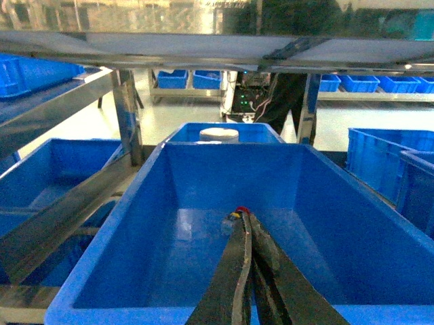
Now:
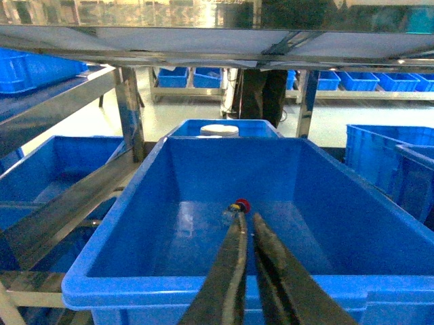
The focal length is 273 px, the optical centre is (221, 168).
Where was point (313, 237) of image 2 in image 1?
[316, 247]
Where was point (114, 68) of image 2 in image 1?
[111, 71]
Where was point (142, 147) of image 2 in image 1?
[140, 151]
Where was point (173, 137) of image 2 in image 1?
[171, 143]
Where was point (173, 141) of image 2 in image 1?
[171, 147]
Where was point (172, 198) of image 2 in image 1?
[170, 205]
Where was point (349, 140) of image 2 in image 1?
[351, 144]
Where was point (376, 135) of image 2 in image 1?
[379, 139]
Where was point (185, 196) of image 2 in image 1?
[184, 203]
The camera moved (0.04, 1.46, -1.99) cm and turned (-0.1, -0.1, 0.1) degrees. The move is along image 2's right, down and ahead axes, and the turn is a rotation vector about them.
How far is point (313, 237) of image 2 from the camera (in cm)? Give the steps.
Same point in image 1: (316, 247)
Lens distortion: small
With the camera's turn undone = (316, 247) rotated by (0.1, 0.1, -0.1) degrees = (317, 246)
Parallax in y = 246 - 237 = 9 px, too small to triangulate
Depth by eye ≈ 55.9 cm
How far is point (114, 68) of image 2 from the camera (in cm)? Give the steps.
Same point in image 1: (111, 71)
Lens distortion: small
With the camera's turn undone = (111, 71) rotated by (0.1, 0.1, -0.1) degrees = (111, 71)
Parallax in x = 111 - 114 = -3 px, too small to triangulate
Depth by eye ≈ 92.7 cm
